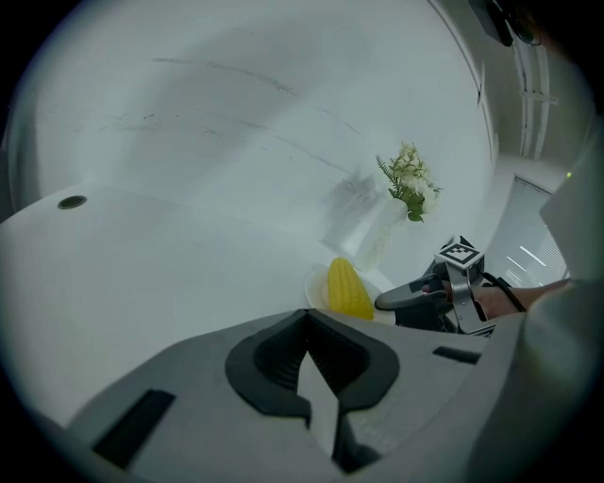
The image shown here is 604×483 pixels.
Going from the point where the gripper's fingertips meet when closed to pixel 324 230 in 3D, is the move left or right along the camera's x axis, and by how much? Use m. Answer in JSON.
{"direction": "right", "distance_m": 0.057}

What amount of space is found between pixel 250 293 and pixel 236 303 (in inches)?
0.94

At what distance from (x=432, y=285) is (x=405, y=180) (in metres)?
0.243

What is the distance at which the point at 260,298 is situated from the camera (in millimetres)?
168

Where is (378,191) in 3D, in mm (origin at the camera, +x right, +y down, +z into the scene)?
(256, -170, 437)

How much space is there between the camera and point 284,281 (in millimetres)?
215

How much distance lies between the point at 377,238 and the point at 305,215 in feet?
0.668

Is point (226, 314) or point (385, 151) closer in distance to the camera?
point (226, 314)

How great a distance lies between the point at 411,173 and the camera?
0.266 meters

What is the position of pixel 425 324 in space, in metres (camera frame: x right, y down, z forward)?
(0.192, 0.131, 0.165)

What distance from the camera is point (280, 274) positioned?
0.229 m

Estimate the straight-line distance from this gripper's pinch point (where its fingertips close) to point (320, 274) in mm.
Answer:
170

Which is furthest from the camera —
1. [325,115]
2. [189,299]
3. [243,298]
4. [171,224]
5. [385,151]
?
[385,151]

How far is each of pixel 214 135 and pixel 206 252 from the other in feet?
0.813

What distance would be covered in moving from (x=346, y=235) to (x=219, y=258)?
0.406 m

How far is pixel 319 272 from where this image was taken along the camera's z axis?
28.2 centimetres

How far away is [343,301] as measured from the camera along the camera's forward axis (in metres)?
0.182

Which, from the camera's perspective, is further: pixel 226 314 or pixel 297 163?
pixel 297 163

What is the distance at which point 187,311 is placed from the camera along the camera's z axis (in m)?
0.110

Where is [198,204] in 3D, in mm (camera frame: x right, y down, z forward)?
(-249, -88, 289)

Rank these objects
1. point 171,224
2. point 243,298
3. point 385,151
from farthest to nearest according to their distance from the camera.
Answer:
point 385,151
point 171,224
point 243,298

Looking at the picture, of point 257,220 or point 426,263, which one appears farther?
point 426,263

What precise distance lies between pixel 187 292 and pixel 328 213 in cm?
38.4

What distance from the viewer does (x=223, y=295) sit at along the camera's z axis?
14.7 cm

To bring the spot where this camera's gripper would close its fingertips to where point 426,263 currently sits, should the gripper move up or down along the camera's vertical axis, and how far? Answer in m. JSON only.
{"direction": "down", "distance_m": 0.132}

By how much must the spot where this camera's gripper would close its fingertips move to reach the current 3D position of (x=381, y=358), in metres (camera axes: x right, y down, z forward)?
(0.025, -0.003, -0.064)

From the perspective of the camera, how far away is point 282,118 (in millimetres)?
257
